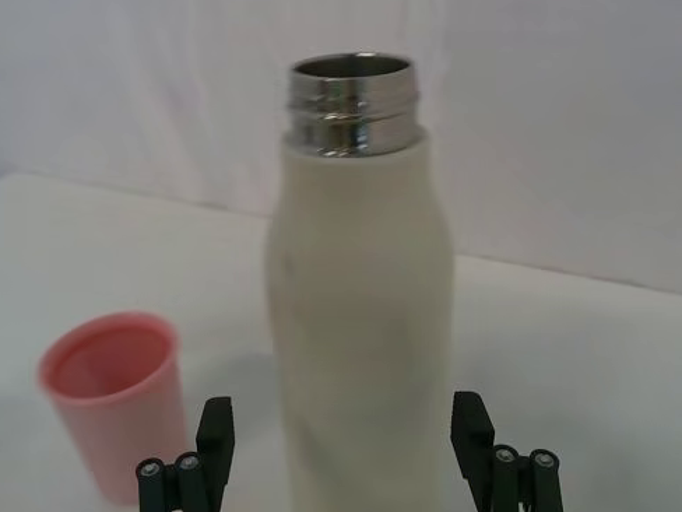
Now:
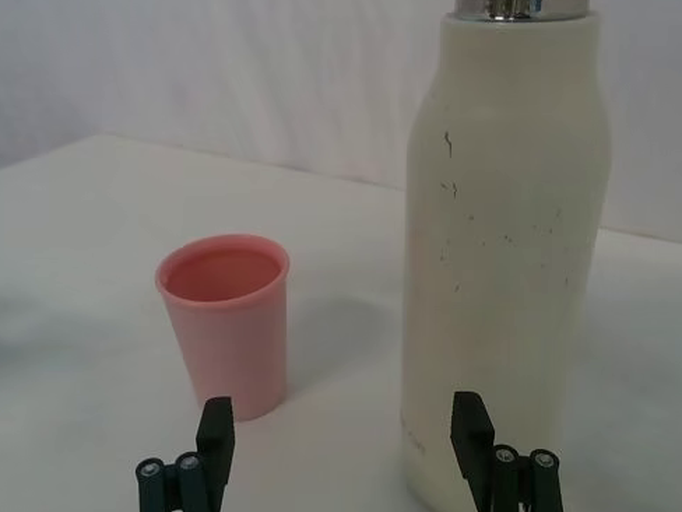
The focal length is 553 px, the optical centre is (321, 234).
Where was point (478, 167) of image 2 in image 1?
[324, 287]
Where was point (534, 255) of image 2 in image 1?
[385, 364]
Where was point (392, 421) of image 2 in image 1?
[289, 491]
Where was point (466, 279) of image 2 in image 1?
[326, 384]
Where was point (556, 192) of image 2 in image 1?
[398, 309]
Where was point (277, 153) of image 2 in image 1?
[189, 191]
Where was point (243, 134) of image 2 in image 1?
[154, 174]
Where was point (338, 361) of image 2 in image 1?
[241, 426]
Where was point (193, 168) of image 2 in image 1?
[103, 210]
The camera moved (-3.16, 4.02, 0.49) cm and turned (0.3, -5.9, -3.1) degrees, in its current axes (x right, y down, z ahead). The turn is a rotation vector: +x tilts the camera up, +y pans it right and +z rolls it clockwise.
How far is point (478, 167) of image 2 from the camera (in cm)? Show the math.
Match in image 1: (324, 287)
Lens distortion: small
With the camera's turn undone = (324, 287) rotated by (-0.3, 5.9, 3.1) degrees = (378, 292)
Parallax in y = 292 - 167 = 125 px
Pixels from centre = 292 - 234 = 58 px
Depth = (focal length * move down - pixels from centre * move ahead) / parallax = (553 * 4.02 - 58 * 0.49) / 125 = (2223.06 - 28.42) / 125 = 2194.64 / 125 = 17.6 cm
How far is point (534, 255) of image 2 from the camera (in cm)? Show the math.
Match in image 1: (385, 364)
Lens distortion: small
With the camera's turn undone = (385, 364) rotated by (-0.3, 5.9, 3.1) degrees = (436, 374)
Parallax in y = 374 - 255 = 119 px
Pixels from centre = 374 - 234 = 140 px
Depth = (focal length * move down - pixels from centre * move ahead) / parallax = (553 * 4.02 - 140 * 0.49) / 119 = (2223.06 - 68.6) / 119 = 2154.46 / 119 = 18.1 cm
